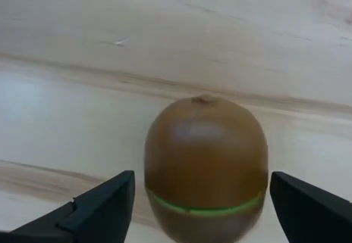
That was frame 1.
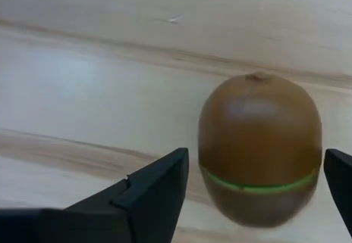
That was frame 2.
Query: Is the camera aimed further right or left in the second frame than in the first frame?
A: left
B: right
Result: A
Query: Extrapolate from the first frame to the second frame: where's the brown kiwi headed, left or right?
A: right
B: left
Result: A
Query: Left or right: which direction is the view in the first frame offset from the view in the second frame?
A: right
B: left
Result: A
